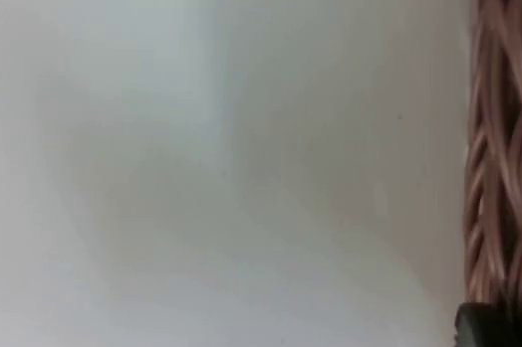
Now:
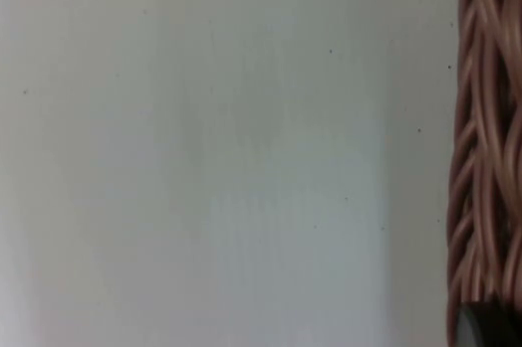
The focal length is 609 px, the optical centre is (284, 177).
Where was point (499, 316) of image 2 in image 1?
on the gripper
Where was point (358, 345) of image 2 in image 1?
out of view
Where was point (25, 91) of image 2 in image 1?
out of view
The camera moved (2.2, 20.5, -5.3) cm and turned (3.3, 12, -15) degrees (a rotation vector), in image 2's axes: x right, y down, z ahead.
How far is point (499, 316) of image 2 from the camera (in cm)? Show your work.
Match in image 1: it moves with the camera, so can't triangulate
Estimated depth ≈ 13.1 cm
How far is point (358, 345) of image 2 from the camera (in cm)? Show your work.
Match in image 1: out of view, so can't triangulate
Estimated depth ≈ 26.4 cm
